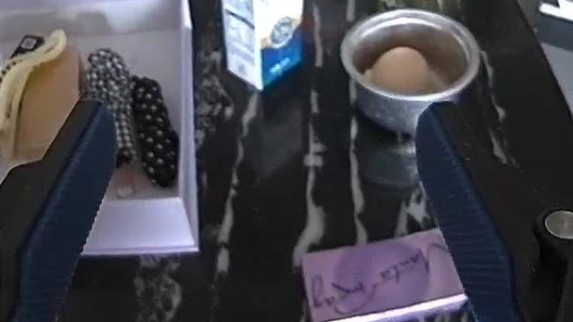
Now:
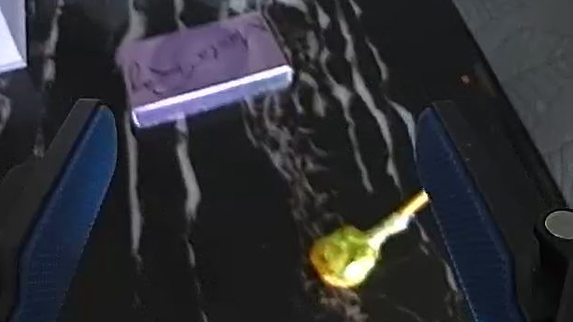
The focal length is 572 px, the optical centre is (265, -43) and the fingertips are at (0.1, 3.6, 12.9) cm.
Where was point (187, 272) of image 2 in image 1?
out of view
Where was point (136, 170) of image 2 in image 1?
out of view
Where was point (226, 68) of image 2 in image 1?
[407, 291]
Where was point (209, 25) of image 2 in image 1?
[391, 239]
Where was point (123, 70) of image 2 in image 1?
[304, 277]
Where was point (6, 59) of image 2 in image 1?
[178, 242]
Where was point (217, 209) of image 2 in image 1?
out of view
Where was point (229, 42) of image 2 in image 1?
[411, 263]
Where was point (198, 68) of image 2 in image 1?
[380, 288]
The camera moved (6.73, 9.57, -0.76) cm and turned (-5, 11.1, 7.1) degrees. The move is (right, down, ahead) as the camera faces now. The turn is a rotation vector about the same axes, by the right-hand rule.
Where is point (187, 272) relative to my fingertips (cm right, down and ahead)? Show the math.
In image 1: out of view, so can't triangulate
Depth by eye ≈ 23.5 cm
Right of the camera ≈ -3.6 cm
Down from the camera ≈ 14.6 cm
Offset = (right, down, depth) - fingertips = (-3.6, 14.6, 23.5) - (0.1, 3.6, 12.9) = (-3.7, 11.0, 10.6) cm
Would the fingertips close on that exact spot? no
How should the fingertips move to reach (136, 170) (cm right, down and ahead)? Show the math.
In image 1: out of view, so can't triangulate
Depth by eye ≈ 28.0 cm
Right of the camera ≈ -6.8 cm
Down from the camera ≈ 11.2 cm
Offset = (right, down, depth) - fingertips = (-6.8, 11.2, 28.0) - (0.1, 3.6, 12.9) = (-6.9, 7.6, 15.1) cm
Would the fingertips close on that exact spot? no
